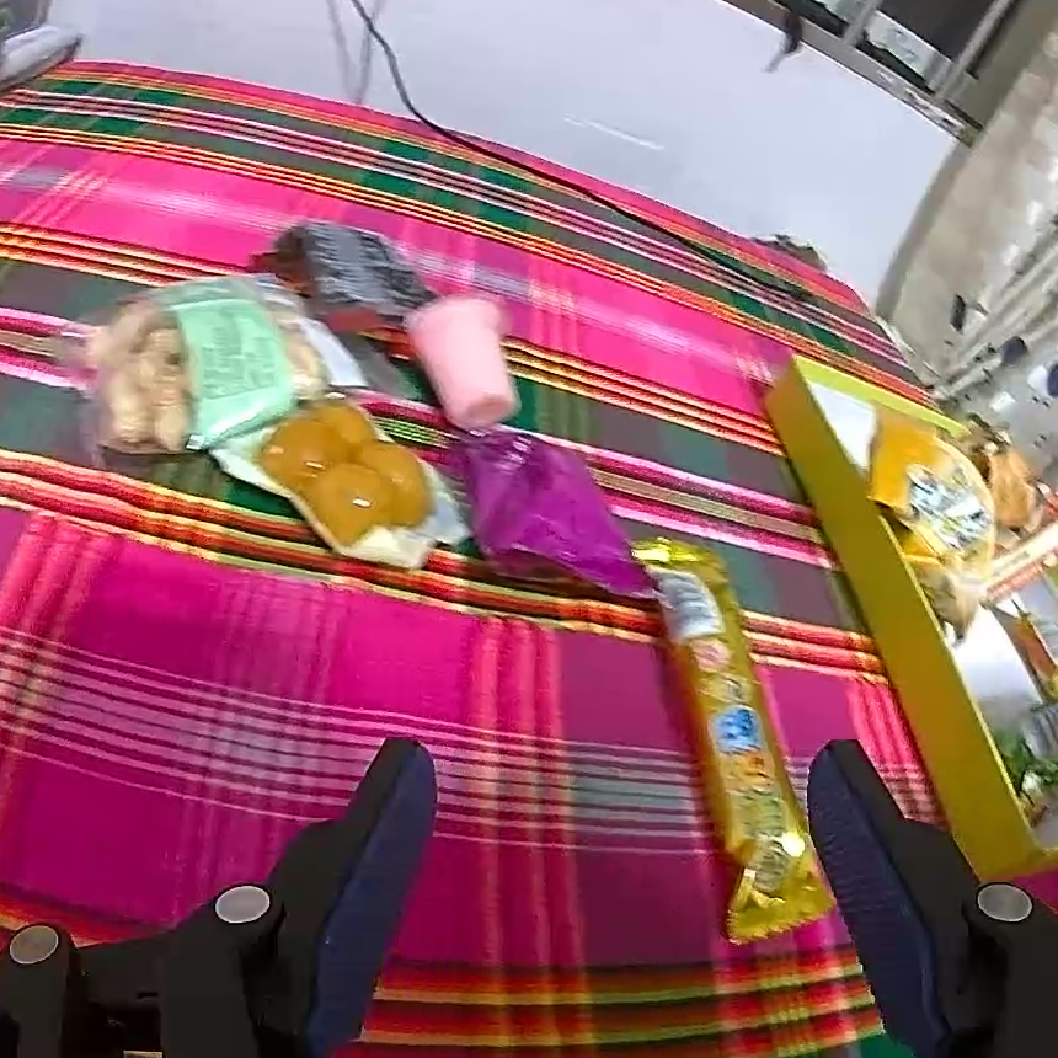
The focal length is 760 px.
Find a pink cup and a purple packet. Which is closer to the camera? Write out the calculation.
Pink cup: pixel (459, 332), depth ~ 26.9 cm
Purple packet: pixel (541, 521), depth ~ 21.9 cm
Depths: 21.9 < 26.9
Closer: purple packet
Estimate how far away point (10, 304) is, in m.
0.217
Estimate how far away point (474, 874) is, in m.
0.172
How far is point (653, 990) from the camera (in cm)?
16.9
